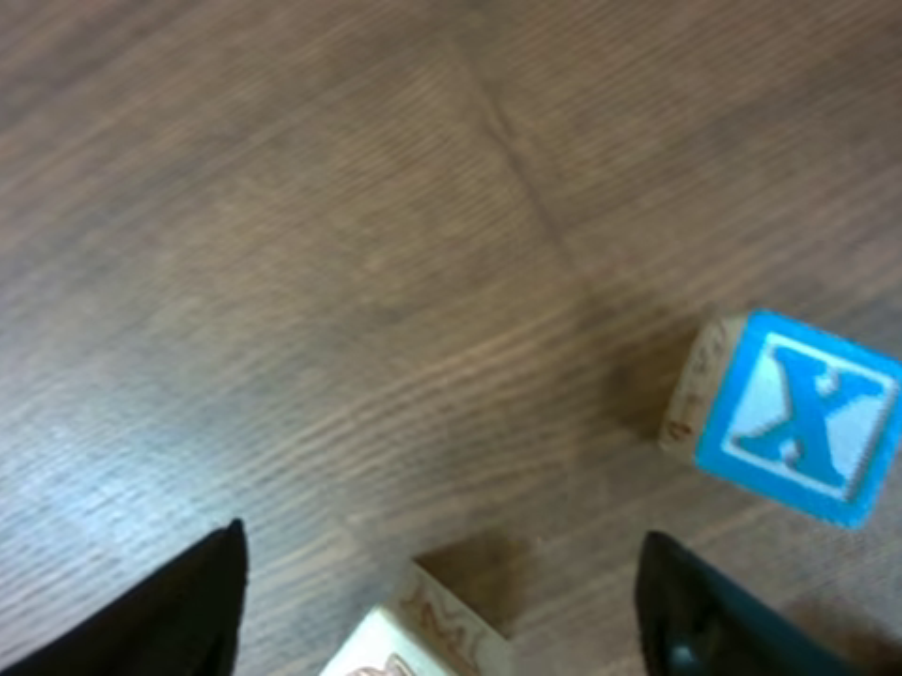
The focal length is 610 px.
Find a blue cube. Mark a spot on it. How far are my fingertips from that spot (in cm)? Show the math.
Where the fingertips would meet: at (440, 560), depth ≈ 9.5 cm
Blue cube: at (792, 406), depth ≈ 10.4 cm
Forward = object depth - fingertip depth = 10.4 - 9.5 = 0.9 cm
Right of the fingertips ≈ 6.0 cm
Down from the fingertips ≈ -2.3 cm
Distance = √(forward² + right² + down²) = √(0.9² + 6.0² + (-2.3)²) = 6.5 cm
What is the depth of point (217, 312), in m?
0.154
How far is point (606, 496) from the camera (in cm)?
13.7
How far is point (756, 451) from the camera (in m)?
0.104
